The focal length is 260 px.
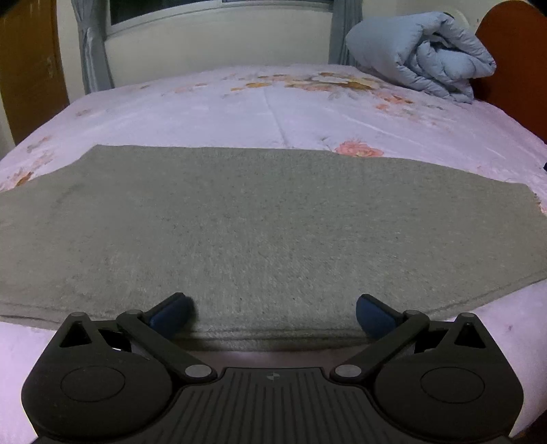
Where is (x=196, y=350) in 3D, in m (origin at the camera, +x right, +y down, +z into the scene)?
(-0.040, 0.060, 0.121)

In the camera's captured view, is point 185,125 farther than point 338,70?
No

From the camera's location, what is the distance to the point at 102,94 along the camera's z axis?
35.50 inches

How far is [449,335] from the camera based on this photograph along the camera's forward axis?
6.7 cm

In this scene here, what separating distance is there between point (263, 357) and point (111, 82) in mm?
1959

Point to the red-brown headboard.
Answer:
(513, 51)

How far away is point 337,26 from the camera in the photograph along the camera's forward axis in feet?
4.021

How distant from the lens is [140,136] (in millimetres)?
355

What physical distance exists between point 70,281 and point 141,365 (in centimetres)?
14.5

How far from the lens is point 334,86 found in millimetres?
568

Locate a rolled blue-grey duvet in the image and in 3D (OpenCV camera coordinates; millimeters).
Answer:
[427,57], at (525, -611, 587)

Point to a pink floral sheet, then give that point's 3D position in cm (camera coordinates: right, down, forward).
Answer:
[280,102], at (1.5, -25.6, 43.8)

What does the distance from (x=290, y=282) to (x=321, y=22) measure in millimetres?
1860

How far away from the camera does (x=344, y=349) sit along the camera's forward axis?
0.398 feet

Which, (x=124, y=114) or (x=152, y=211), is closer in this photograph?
(x=152, y=211)

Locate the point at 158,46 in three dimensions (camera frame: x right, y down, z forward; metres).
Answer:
(-0.758, -1.258, 1.207)

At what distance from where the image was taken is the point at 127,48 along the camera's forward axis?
1154 mm

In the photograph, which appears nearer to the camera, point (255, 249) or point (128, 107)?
point (255, 249)

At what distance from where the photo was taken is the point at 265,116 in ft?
1.230

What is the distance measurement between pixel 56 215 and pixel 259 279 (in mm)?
233
